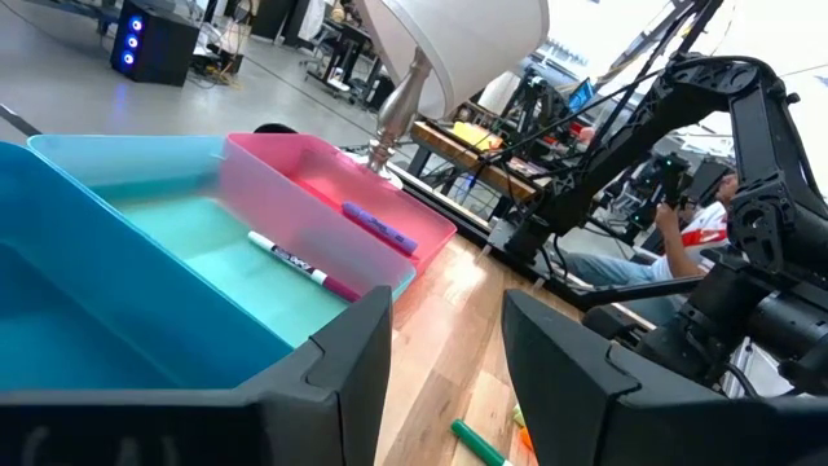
EE-frame delta to the green marker near <458, 426>: 2 cm to the right, 20 cm down and 16 cm forward.
the blue bin near <119, 322> left/right from fingers: 20 cm to the left.
fingertip plane to the blue bin near <119, 322>: 13 cm.
Vertical gripper aim correction toward the blue bin near <119, 322> (wrist cam): Down.
